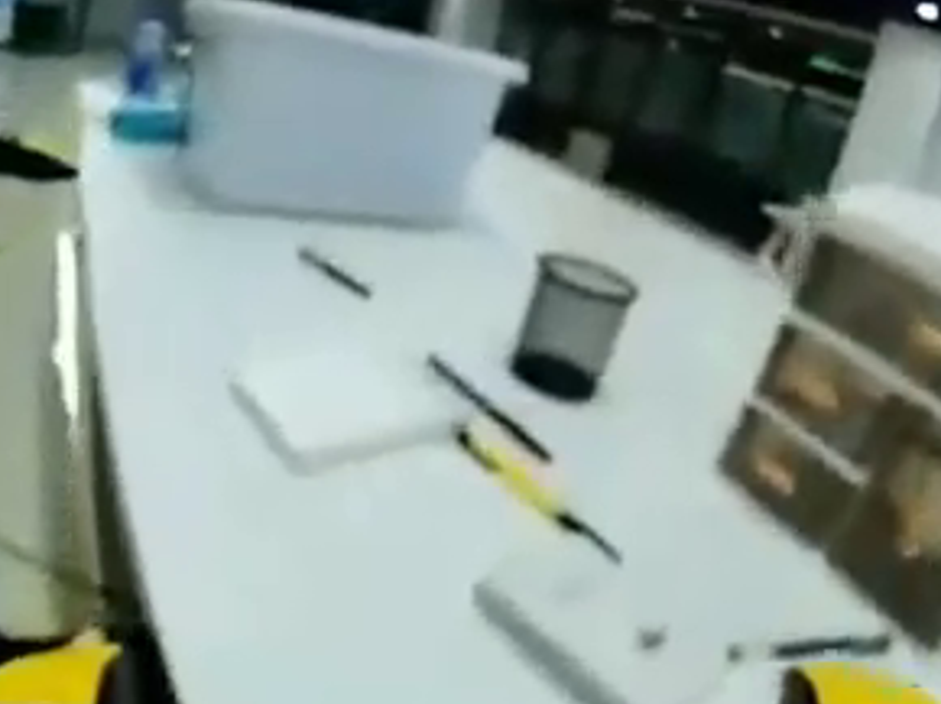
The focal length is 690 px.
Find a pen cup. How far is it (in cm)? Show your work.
Position in the image: (575, 309)
Opposite edges: (526, 313), (615, 343)
Size in the image = √((615 - 526)² + (343 - 313)²) = 94 px
Actual size ≈ 7.5 cm
Distance from the camera = focal length · actual size / size in the image = 690 · 7.5 / 94 = 55.1 cm
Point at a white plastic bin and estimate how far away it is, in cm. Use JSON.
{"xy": [326, 115], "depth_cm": 75.3}
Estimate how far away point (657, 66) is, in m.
5.363
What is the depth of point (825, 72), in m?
4.646
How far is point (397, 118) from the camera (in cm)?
79.9
